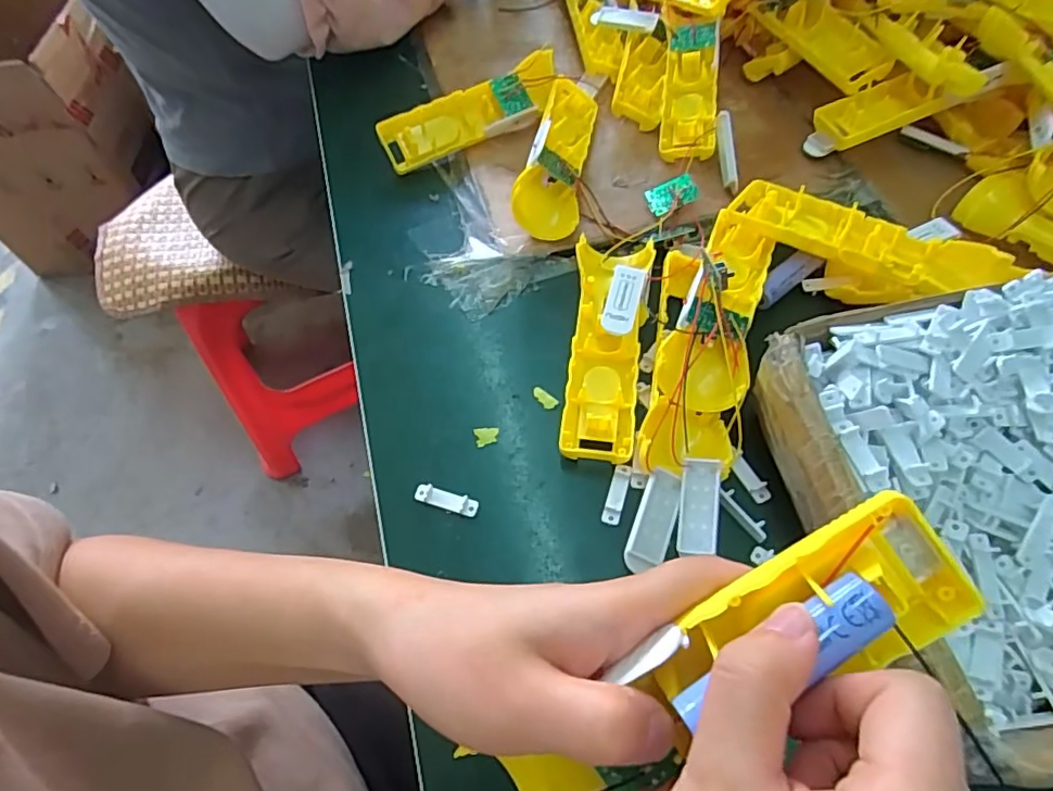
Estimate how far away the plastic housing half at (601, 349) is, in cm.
39.9
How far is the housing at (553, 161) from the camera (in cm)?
47.8
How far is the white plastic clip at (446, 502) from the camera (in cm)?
35.6
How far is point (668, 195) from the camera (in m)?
0.454
